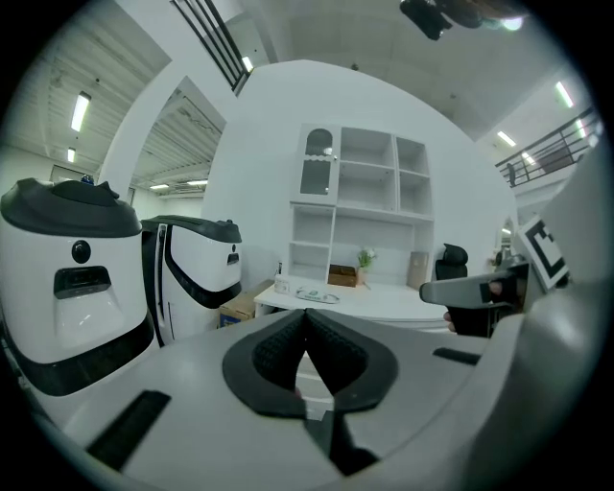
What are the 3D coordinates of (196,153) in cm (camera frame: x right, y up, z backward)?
(-215.7, 172.7, -221.8)

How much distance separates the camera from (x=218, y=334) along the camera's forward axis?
0.07 m

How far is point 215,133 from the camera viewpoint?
174.0 cm

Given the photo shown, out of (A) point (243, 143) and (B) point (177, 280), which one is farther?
(A) point (243, 143)

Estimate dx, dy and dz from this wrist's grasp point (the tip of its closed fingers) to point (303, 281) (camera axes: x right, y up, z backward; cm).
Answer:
(-1.4, -21.0, -78.9)

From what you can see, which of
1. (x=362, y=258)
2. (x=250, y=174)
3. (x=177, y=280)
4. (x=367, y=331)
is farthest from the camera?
(x=250, y=174)

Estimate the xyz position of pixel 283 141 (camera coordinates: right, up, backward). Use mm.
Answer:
(-196, 928, -1190)

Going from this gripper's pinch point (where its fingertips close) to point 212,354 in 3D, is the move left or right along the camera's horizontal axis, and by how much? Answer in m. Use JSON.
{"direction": "left", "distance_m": 0.050}

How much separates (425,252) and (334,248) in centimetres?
66.5

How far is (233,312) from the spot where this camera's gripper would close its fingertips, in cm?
58.1

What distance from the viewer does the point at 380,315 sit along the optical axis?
48.1cm

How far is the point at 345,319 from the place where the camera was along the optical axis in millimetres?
86

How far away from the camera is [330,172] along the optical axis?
0.87m

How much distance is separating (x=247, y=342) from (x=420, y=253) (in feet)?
3.89

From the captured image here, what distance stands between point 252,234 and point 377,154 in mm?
1279

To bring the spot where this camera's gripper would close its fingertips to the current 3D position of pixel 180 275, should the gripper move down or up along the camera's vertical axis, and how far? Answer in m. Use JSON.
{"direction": "down", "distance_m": 0.129}

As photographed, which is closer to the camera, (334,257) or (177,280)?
(177,280)

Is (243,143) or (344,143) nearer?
(344,143)

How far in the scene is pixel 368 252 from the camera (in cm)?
91.8

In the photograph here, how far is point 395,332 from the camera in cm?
6.5

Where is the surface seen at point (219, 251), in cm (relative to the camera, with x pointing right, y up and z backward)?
(-47.3, -6.3, -73.3)

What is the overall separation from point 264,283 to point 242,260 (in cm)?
34.6

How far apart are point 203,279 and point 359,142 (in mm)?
1437

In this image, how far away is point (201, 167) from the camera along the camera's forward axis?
2.64 meters

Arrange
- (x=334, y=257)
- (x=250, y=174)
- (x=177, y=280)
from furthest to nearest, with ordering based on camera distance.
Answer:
(x=250, y=174) → (x=334, y=257) → (x=177, y=280)

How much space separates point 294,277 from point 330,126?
112.2 cm

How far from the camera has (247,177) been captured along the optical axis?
4.012ft
